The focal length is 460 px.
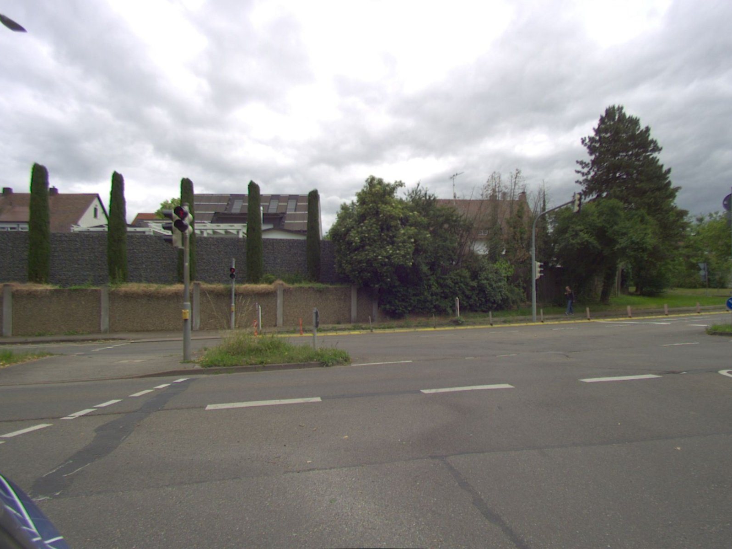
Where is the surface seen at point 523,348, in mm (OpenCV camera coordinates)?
(4181, 1901, 11992)

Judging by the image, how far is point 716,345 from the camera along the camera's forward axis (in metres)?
11.6

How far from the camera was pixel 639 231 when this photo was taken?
2880 centimetres

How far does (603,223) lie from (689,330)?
14.0 m

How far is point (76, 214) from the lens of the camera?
5142 cm

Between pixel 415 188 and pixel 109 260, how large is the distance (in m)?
16.9

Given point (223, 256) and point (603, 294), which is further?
point (603, 294)

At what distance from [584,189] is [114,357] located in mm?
32609

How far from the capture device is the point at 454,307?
2532 centimetres

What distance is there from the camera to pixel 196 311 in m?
22.7

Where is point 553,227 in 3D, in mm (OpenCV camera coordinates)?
(12741, -3114, 30666)

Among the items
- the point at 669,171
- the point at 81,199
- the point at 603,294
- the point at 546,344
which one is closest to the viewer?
the point at 546,344

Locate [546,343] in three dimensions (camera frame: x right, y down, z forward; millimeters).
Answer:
(5240, 1938, 13067)

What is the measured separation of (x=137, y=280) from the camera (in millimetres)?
25380

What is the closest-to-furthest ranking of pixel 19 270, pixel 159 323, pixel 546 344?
pixel 546 344, pixel 159 323, pixel 19 270

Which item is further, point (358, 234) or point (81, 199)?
point (81, 199)

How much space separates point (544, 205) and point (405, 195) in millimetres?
12149

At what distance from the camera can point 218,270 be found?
26.4 meters

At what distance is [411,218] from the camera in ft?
81.5

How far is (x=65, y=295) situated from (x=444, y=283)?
756 inches

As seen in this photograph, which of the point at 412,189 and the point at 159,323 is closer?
the point at 159,323

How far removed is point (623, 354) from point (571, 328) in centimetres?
888

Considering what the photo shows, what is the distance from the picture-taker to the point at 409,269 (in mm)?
25315
